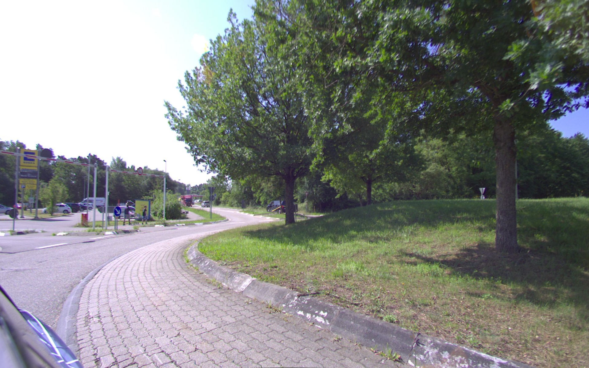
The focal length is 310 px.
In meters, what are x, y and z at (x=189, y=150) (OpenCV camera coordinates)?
(-4.25, -1.34, 12.95)

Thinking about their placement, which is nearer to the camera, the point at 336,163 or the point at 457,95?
the point at 457,95

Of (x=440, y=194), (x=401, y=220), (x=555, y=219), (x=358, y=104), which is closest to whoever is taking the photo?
(x=358, y=104)

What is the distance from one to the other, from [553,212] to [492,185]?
4088 centimetres

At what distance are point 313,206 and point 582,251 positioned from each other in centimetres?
4088

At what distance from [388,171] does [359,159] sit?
4.16 meters

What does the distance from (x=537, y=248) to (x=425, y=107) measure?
366 centimetres

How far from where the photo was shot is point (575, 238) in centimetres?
563

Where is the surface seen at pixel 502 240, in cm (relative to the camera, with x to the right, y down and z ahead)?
(414, 109, 598)

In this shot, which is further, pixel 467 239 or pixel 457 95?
pixel 467 239

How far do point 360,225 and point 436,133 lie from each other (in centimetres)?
337

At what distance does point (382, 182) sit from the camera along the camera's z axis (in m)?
19.5

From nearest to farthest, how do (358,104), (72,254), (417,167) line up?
(358,104), (72,254), (417,167)

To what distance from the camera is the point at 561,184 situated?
5231 cm

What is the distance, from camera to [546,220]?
267 inches

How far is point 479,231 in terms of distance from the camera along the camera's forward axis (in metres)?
6.91

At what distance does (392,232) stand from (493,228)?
2142mm

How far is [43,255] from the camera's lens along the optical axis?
9.66 meters

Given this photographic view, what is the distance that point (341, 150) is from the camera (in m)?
12.8

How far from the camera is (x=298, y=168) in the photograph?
13051 mm

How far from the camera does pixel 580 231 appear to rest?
6.01 meters

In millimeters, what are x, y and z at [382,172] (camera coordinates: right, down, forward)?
(5870, -667, 19449)

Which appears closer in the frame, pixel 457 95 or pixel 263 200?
pixel 457 95
